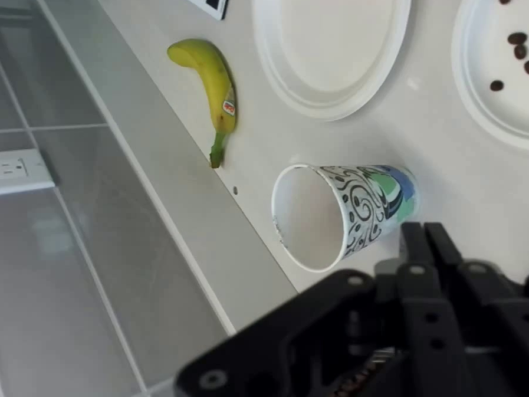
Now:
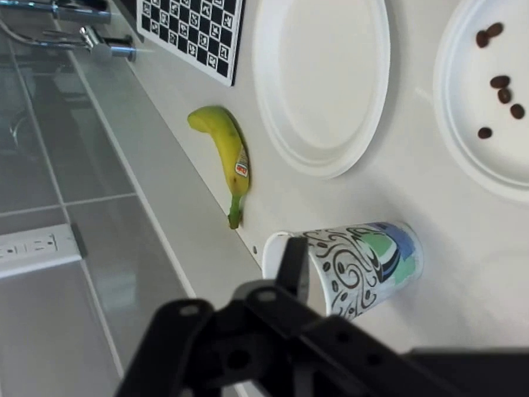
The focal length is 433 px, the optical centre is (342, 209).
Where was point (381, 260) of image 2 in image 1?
[388, 198]
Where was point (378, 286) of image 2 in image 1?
[384, 222]
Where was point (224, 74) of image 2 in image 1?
[214, 5]
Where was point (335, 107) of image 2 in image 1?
[342, 50]
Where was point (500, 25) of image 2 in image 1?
out of view
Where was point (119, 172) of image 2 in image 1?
[88, 101]
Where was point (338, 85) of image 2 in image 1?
[348, 28]
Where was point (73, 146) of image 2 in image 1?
[34, 68]
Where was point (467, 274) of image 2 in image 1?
[463, 216]
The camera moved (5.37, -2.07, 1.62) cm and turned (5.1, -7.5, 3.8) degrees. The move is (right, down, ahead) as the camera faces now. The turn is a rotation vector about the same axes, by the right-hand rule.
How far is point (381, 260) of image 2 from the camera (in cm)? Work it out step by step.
In image 1: (388, 198)
Lens distortion: small
Without the rotation = (388, 198) rotated by (-5.1, 7.5, -3.8) degrees = (447, 232)
Shift in x = 447 - 381 = 66 px
Pixels from centre = 447 - 342 = 105 px
Depth = (focal length · move right - pixels from centre · move ahead) / shift = (433 · 5.37 - 105 · 1.62) / 66 = (2325.21 - 170.1) / 66 = 2155.11 / 66 = 32.7 cm
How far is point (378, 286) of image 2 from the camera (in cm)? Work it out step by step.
In image 1: (384, 222)
Lens distortion: small
Without the rotation = (384, 222) rotated by (-5.1, 7.5, -3.8) degrees = (445, 257)
Shift in x = 445 - 378 = 67 px
Pixels from centre = 445 - 342 = 103 px
Depth = (focal length · move right - pixels from centre · move ahead) / shift = (433 · 5.37 - 103 · 1.62) / 67 = (2325.21 - 166.86) / 67 = 2158.35 / 67 = 32.2 cm
